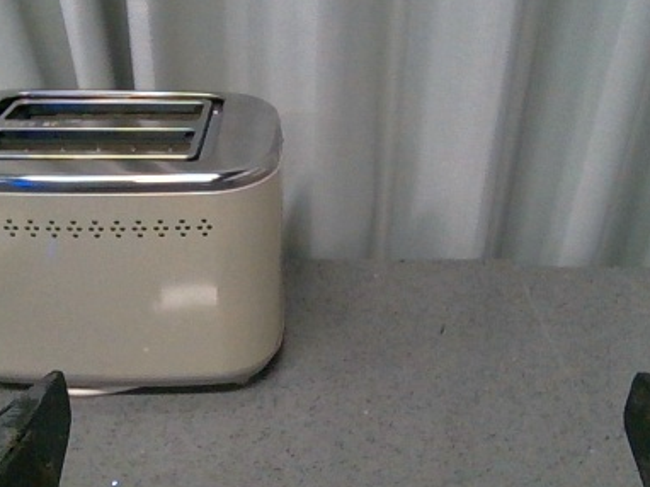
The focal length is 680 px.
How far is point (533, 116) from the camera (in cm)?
63.2
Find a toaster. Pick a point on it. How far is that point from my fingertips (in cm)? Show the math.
Where the fingertips would meet: pixel (331, 391), depth ≈ 10.0 cm
Toaster: pixel (99, 239), depth ≈ 42.3 cm
Ahead = object depth − fingertip depth = 42.3 − 10.0 = 32.3 cm
Right of the fingertips ≈ -11.9 cm
Down from the fingertips ≈ -2.2 cm
Straight-line distance = √(ahead² + right² + down²) = √(32.3² + (-11.9)² + (-2.2)²) = 34.5 cm
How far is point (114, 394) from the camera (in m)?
0.504
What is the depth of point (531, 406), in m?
0.492
